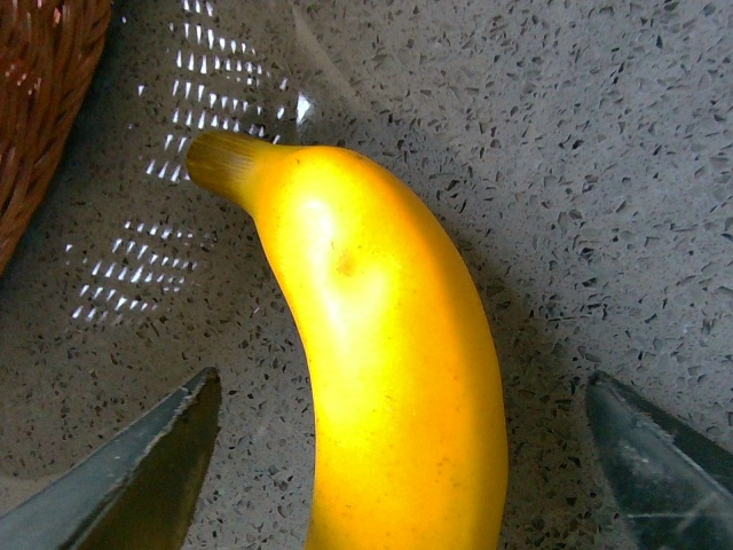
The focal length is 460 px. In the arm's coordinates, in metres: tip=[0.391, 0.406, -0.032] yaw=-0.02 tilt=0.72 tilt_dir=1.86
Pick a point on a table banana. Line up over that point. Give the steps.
Table banana: at (378, 287)
Going straight down, the gripper lands at: (402, 382)
Gap right in the image ~ -0.001 m
Gap up in the image ~ 0.018 m
Image right, in the arm's axes = (cos(yaw), sin(yaw)) = (cos(-0.02), sin(-0.02)) = (1.000, -0.020)
Image up, in the arm's axes = (-sin(yaw), cos(yaw)) = (0.020, 1.000)
Move = gap right * image right + gap up * image up = -0.001 * (1.000, -0.020) + 0.018 * (0.020, 1.000) = (-0.001, 0.018) m
New position = tip + move = (0.391, 0.406) + (-0.001, 0.018) = (0.390, 0.424) m
Length of the move = sqrt((-0.001)**2 + 0.018**2) = 0.018 m
Lined up before the move (within 0.02 m)? 0.018 < 0.02, so yes
